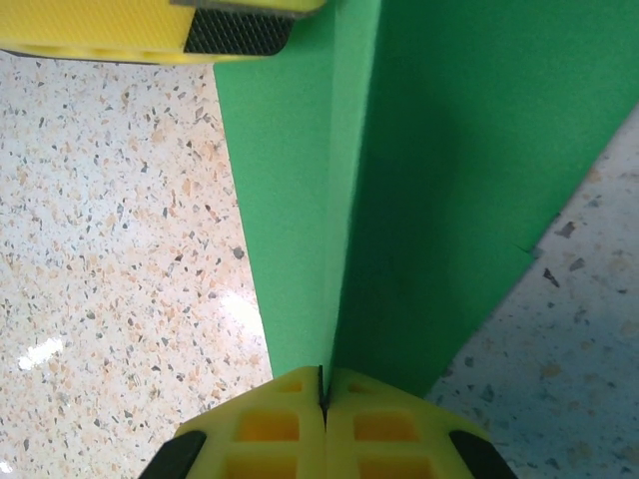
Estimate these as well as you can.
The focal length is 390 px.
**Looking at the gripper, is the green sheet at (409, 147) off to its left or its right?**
Right.

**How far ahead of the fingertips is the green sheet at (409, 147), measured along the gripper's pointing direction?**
22 mm.

